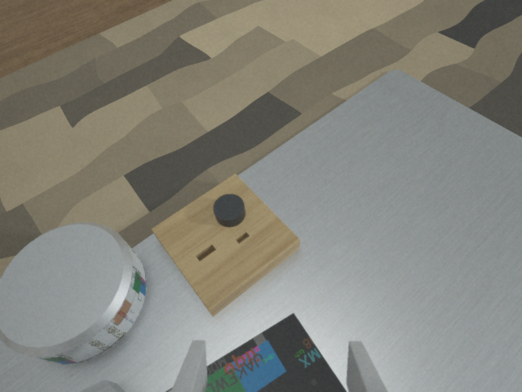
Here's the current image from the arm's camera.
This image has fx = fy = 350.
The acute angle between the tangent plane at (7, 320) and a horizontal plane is 0 degrees.
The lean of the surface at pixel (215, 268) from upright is 90 degrees.
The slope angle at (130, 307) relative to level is 90 degrees.
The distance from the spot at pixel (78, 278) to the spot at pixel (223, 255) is 4 in.
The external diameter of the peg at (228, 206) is 1 in.
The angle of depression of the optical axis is 56 degrees.
